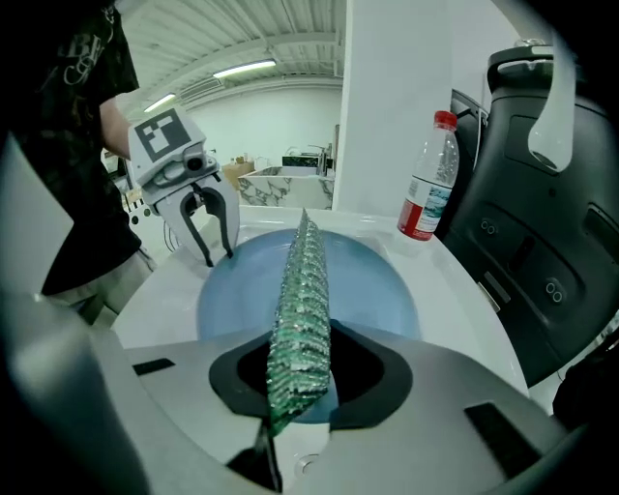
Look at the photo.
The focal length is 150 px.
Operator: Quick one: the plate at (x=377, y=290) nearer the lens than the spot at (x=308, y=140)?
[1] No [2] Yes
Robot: [2]
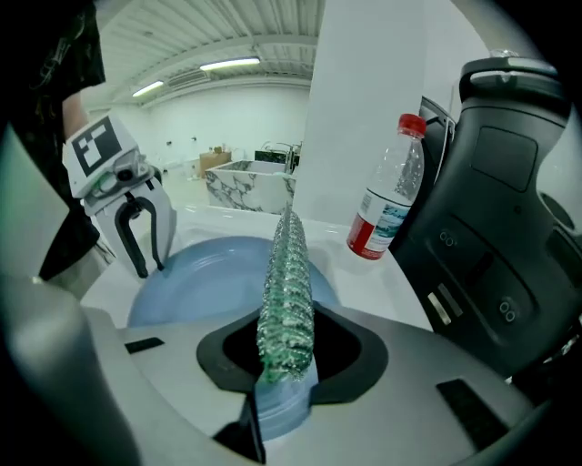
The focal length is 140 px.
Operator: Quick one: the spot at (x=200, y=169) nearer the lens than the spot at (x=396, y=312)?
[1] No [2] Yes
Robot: [1]
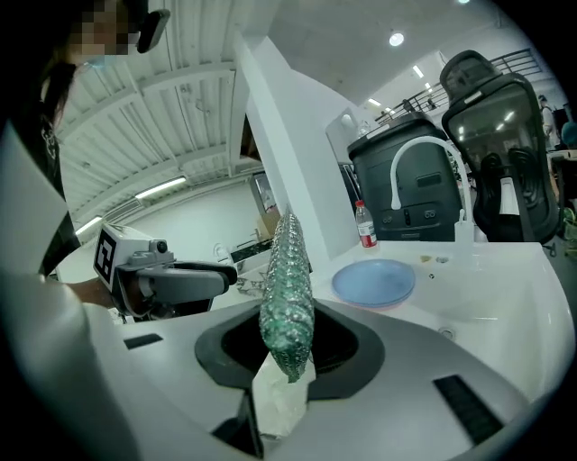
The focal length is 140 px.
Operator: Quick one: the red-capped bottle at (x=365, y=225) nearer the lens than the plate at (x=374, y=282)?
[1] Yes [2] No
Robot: [2]
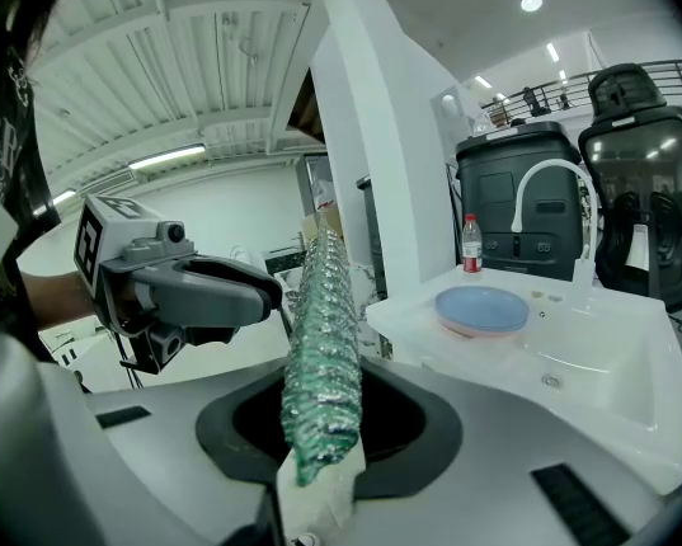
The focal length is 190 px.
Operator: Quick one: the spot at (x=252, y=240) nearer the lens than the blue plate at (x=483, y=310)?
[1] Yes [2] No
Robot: [2]
